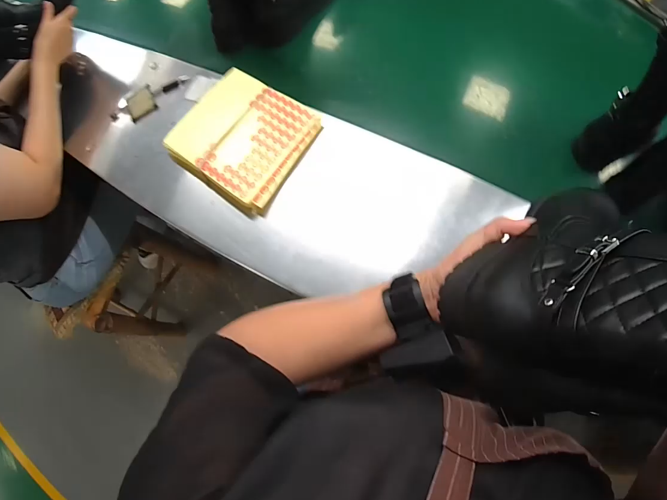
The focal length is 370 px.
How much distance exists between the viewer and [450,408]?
0.247 meters

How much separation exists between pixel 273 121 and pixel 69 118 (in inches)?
17.54

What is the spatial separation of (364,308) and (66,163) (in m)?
0.582

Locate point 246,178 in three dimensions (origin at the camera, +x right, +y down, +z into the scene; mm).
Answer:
(-112, -88, 452)

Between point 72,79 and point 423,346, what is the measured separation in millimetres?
818

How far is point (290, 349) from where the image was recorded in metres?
0.329

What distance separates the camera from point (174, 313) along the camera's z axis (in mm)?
1202

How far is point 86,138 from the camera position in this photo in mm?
535

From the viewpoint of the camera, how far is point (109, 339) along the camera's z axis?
121.1cm

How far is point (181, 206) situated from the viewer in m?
0.468

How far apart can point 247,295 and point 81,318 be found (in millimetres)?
590

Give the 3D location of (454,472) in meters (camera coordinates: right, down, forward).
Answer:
(0.067, 0.142, 0.189)

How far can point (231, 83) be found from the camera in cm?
49.4

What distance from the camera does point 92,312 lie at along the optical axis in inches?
27.58

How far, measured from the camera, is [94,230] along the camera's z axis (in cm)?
62.2

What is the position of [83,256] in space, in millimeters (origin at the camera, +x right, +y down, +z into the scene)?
(-507, 31, 614)
